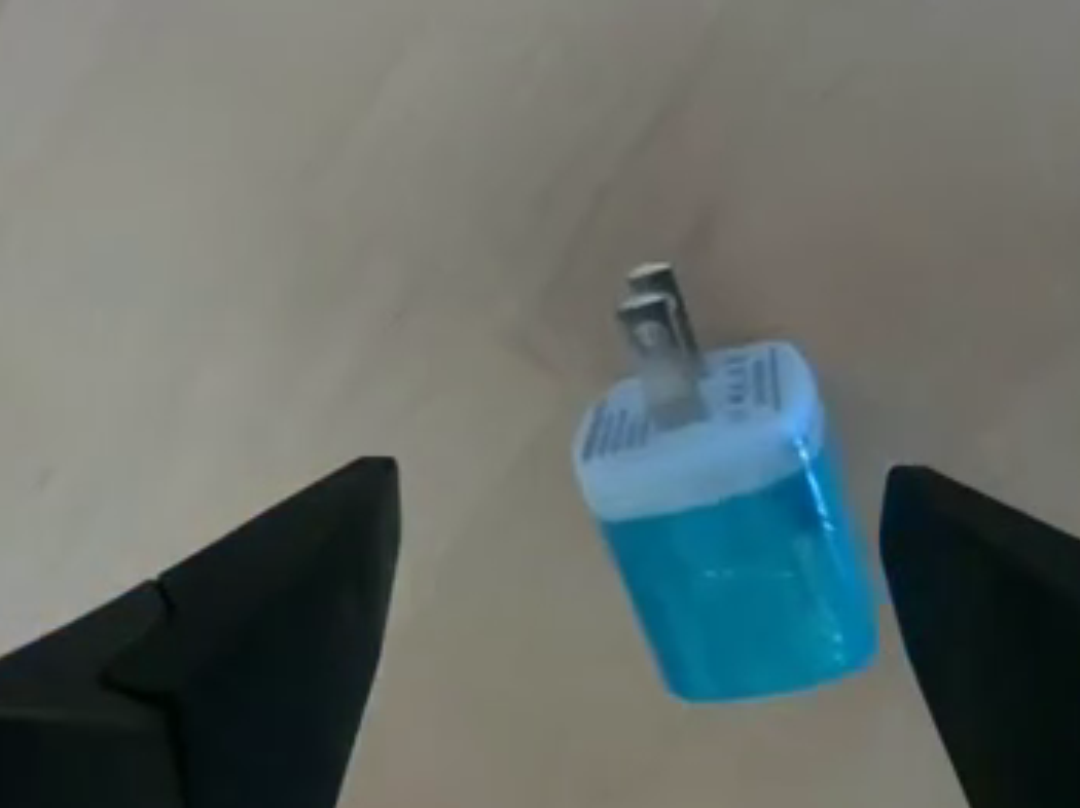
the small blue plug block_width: 2.8 centimetres.
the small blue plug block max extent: 5.7 centimetres.
